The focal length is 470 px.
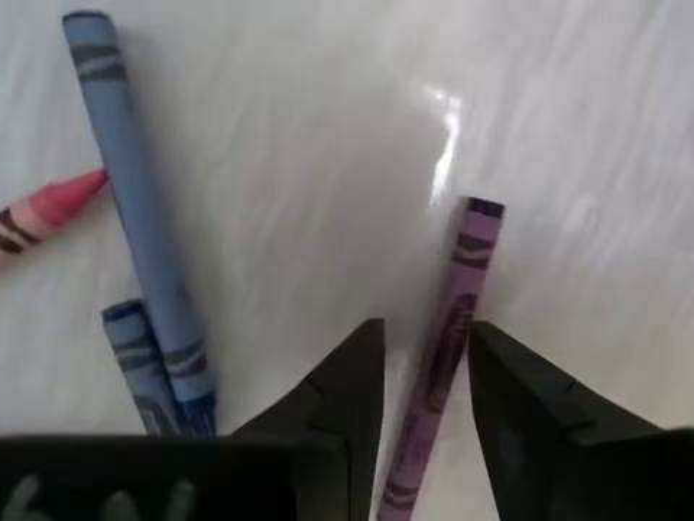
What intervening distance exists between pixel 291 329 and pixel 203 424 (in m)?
0.026

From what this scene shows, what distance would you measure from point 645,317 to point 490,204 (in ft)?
0.138

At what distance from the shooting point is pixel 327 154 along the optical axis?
86mm

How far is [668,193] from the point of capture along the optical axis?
0.091 meters

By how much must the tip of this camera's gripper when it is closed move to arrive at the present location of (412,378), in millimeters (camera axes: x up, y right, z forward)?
(-6, -3, -11)

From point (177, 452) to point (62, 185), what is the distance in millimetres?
67

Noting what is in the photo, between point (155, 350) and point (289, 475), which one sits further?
point (155, 350)

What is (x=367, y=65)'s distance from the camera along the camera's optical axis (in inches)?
3.28

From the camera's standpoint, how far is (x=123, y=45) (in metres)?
0.082

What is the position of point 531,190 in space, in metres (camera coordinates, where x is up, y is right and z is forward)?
(0.014, 0.036, 0.089)

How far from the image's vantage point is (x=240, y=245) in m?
0.088

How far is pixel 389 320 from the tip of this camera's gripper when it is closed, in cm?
1.7

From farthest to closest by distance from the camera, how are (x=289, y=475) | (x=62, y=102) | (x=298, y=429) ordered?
(x=62, y=102), (x=298, y=429), (x=289, y=475)

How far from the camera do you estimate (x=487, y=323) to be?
0.313 feet

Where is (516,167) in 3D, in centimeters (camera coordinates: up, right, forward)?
(1.8, 3.3, 8.8)

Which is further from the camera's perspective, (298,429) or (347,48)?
(347,48)

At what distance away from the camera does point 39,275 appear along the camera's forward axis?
8.9cm

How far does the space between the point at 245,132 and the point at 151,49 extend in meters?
0.020

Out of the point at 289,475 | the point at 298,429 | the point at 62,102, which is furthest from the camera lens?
the point at 62,102

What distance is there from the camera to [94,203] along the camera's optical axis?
0.089m

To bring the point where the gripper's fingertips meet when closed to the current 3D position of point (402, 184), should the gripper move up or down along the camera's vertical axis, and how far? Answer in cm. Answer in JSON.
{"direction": "up", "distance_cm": 3.3}

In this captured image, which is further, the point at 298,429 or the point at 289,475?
the point at 298,429

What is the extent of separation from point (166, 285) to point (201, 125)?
29 mm

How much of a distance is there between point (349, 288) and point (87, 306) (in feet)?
0.163

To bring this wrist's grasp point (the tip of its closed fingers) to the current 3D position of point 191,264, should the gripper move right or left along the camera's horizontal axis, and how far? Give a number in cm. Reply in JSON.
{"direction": "left", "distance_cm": 4.6}

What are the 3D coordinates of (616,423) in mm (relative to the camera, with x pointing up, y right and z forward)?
(-22, 36, 60)

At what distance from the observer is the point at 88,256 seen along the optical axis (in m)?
0.089
